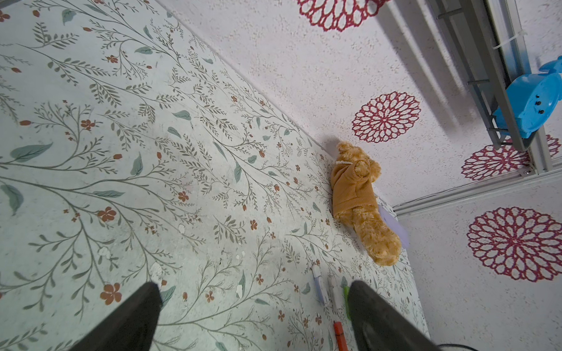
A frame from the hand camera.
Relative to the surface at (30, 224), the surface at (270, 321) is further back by 0.14 m.
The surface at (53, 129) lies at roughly 0.20 m from the camera.
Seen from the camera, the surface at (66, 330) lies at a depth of 0.16 m.
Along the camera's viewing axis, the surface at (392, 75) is 0.53 m out.
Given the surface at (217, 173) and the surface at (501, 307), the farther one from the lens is the surface at (501, 307).
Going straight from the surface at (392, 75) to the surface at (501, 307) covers 0.72 m.
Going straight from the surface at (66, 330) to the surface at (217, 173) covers 0.24 m.
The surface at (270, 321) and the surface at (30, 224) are 0.30 m apart.
